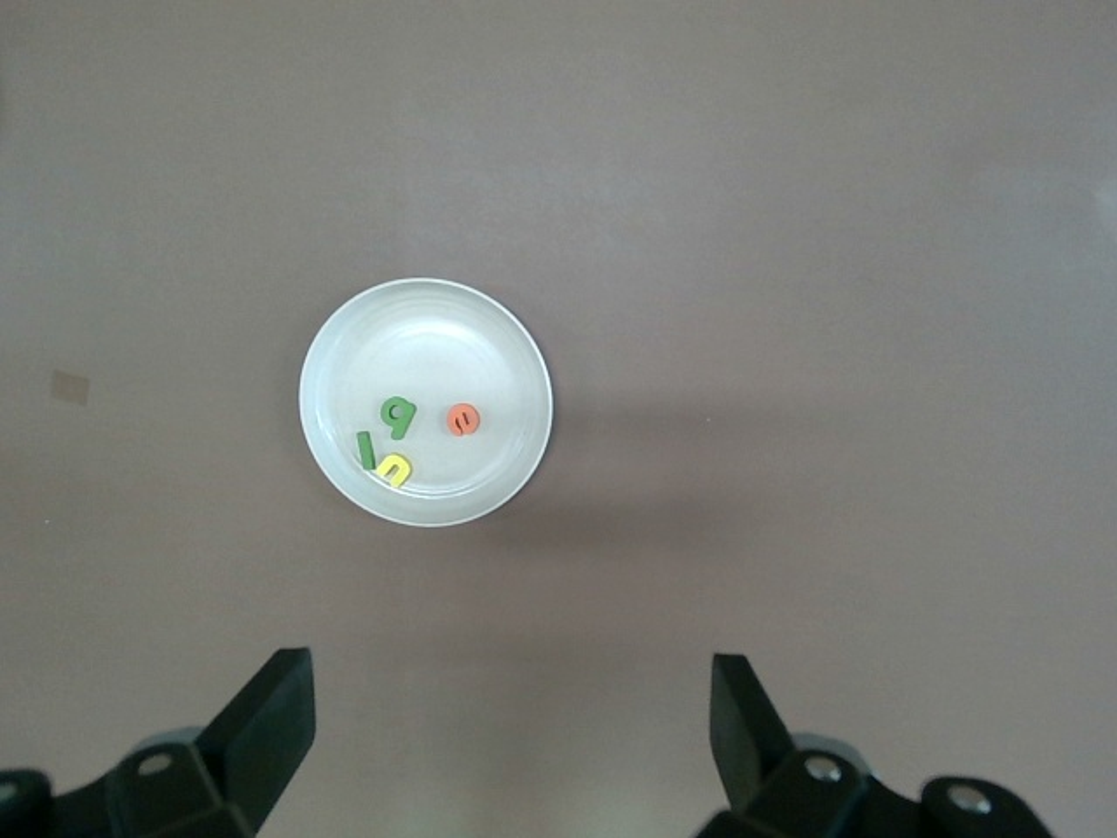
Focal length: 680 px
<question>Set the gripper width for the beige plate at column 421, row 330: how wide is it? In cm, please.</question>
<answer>19.9 cm</answer>
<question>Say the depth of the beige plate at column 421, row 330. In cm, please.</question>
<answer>53.9 cm</answer>
